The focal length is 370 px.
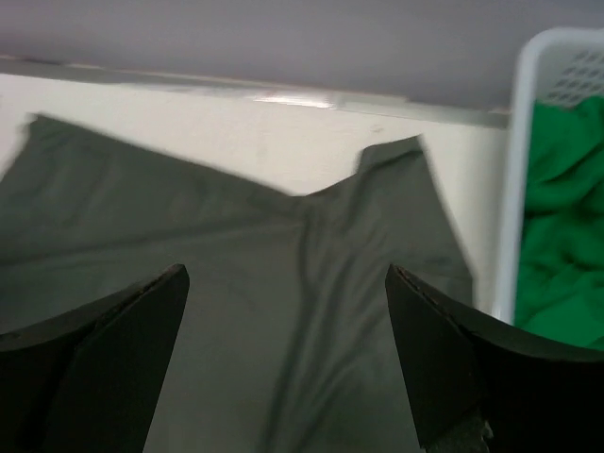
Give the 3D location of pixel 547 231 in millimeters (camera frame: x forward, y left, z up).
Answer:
(327, -220, 0)

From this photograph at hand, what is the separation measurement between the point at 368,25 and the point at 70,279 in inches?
16.03

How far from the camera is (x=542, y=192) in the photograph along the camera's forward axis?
0.311 metres

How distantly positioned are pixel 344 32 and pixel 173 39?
0.651 ft

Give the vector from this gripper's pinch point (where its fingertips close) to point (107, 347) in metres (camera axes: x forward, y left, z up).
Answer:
(-0.061, 0.041, -0.011)

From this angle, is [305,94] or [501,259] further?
[305,94]

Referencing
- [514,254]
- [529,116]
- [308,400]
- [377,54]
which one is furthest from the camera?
[377,54]

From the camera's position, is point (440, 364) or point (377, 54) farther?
point (377, 54)

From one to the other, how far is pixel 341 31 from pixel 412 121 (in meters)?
0.126

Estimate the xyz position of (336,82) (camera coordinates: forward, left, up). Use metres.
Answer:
(0.440, -0.041, 0.179)

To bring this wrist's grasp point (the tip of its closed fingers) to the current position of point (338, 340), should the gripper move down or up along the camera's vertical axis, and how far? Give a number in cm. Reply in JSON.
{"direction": "down", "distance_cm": 8.8}

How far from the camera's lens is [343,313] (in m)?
0.365

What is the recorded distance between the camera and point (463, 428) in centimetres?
8.0

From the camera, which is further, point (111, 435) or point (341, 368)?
point (341, 368)

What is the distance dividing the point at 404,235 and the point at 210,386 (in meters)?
0.244

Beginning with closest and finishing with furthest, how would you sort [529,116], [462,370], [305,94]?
[462,370], [529,116], [305,94]

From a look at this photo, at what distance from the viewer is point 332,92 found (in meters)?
0.449

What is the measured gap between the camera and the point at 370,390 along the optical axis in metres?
0.343

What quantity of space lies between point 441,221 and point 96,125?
0.422 meters

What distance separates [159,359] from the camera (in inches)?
4.74

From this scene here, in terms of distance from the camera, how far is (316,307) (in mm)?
369

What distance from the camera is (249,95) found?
449 millimetres

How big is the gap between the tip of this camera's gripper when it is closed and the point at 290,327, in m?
0.230

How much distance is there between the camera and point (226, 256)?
392 millimetres

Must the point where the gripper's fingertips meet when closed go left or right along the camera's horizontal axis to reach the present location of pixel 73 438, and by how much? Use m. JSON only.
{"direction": "left", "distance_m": 0.042}

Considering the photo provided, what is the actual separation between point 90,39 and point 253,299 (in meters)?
0.373

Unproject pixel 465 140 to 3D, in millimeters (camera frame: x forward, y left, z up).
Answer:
(406, -180, 102)
